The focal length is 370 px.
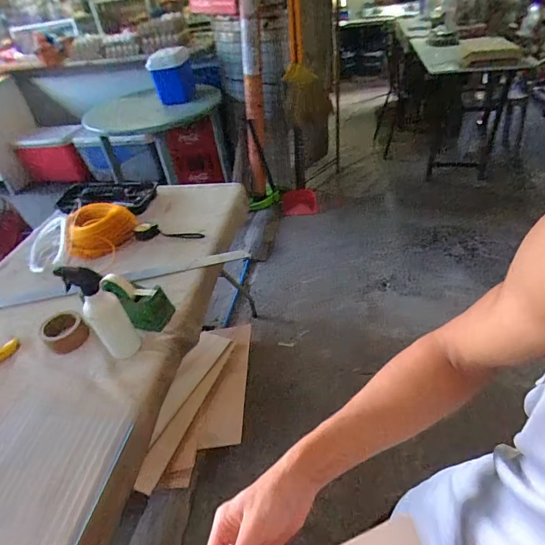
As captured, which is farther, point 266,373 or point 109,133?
point 109,133

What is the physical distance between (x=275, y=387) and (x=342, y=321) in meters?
0.555

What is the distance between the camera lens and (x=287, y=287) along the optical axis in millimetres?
2100

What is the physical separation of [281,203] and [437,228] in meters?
1.047

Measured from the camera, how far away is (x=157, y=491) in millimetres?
1282

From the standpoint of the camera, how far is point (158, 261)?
3.663 ft

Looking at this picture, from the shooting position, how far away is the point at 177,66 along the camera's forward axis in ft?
6.841

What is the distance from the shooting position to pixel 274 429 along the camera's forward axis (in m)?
1.481

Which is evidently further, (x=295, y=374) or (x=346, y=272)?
(x=346, y=272)

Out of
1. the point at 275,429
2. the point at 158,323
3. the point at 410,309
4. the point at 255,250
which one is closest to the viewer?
the point at 158,323

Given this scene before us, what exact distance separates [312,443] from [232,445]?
1.122m

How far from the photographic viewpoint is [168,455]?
1.322 meters

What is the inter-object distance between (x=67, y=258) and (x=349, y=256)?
143.3cm

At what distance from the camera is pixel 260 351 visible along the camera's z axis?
1726 millimetres

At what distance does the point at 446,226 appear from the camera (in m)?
2.119

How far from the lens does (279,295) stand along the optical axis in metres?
2.077

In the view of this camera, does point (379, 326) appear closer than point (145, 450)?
No

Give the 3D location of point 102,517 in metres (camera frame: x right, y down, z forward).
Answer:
(-0.545, 0.785, 1.186)

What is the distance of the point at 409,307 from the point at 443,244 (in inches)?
17.25

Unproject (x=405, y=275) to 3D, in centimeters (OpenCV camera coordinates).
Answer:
(73.1, 1.9, 203.8)

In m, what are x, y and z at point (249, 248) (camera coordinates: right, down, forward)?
(-0.144, -0.152, 2.342)

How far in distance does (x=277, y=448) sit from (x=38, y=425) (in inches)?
36.12

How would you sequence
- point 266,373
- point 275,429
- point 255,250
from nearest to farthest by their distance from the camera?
point 275,429 < point 266,373 < point 255,250
